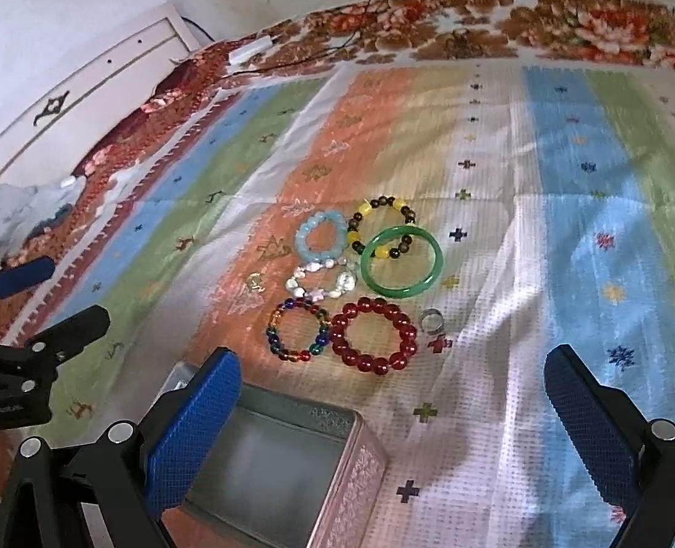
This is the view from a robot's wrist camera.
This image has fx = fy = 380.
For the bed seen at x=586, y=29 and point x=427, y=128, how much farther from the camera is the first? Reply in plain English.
About 3.6 inches further away.

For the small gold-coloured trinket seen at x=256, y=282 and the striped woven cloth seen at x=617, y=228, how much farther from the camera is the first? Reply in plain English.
About 3.7 inches further away.

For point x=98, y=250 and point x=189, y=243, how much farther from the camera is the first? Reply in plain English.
About 2.9 inches further away.

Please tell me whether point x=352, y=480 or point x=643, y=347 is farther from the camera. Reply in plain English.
The more distant is point x=643, y=347.

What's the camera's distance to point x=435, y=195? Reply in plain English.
Somewhere near 15.0 inches.

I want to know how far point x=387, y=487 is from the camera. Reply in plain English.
8.3 inches or so.

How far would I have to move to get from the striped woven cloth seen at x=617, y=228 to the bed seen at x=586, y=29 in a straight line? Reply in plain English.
My estimate is 25.0 inches.

